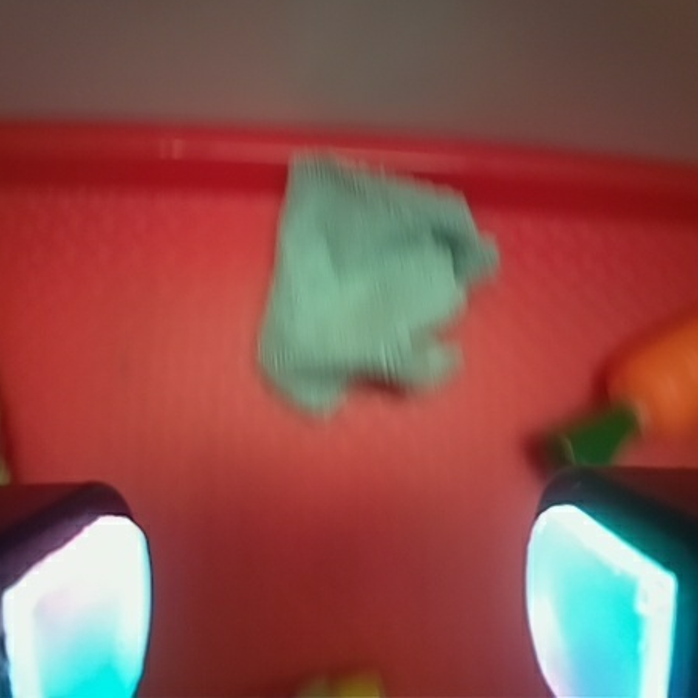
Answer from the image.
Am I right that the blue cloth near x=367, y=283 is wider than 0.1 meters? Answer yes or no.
no
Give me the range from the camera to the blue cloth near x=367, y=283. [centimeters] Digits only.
15.3
